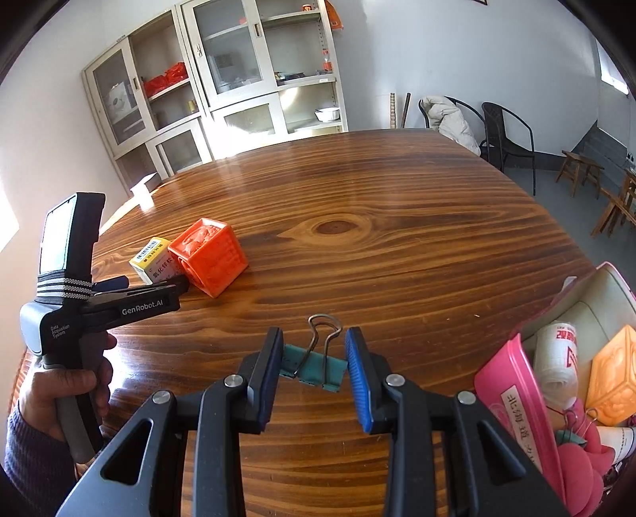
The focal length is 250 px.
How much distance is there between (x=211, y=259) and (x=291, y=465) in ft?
0.594

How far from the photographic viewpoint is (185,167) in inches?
57.45

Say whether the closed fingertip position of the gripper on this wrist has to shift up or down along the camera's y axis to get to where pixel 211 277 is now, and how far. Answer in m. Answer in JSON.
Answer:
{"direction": "up", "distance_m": 0.031}

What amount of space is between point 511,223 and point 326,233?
24.0cm

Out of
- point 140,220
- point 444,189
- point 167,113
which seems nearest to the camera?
point 444,189

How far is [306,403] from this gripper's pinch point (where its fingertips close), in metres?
0.052

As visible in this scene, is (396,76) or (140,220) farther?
(396,76)

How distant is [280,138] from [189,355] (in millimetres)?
1504

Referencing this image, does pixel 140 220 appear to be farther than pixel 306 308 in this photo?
Yes

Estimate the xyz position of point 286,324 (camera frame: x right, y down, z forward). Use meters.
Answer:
(-0.021, 0.042, 0.192)

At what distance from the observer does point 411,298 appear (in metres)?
0.188

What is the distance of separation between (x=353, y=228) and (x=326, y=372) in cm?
18.2

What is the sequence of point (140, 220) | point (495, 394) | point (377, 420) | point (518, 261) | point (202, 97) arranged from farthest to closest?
1. point (202, 97)
2. point (140, 220)
3. point (518, 261)
4. point (495, 394)
5. point (377, 420)

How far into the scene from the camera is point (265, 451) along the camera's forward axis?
12.2 cm

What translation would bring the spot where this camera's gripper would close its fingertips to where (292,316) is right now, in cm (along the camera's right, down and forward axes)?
(-1.7, 0.0, 6.8)

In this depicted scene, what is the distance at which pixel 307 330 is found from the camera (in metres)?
0.185

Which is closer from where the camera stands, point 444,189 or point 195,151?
point 444,189

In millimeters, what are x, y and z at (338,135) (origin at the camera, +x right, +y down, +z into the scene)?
(67, -351, 561)

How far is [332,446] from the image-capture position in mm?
121

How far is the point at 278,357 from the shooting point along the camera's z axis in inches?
3.89

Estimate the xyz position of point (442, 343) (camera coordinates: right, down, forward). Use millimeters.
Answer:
(94, 52, 154)

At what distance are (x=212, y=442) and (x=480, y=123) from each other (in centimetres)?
250.0

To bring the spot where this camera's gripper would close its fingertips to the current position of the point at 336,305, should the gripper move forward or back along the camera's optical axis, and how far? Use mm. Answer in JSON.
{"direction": "forward", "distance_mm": 68}

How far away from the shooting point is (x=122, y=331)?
8.40 inches

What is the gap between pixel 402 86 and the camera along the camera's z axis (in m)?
1.397

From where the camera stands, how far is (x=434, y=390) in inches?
5.21

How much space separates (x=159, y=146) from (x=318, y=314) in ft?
5.711
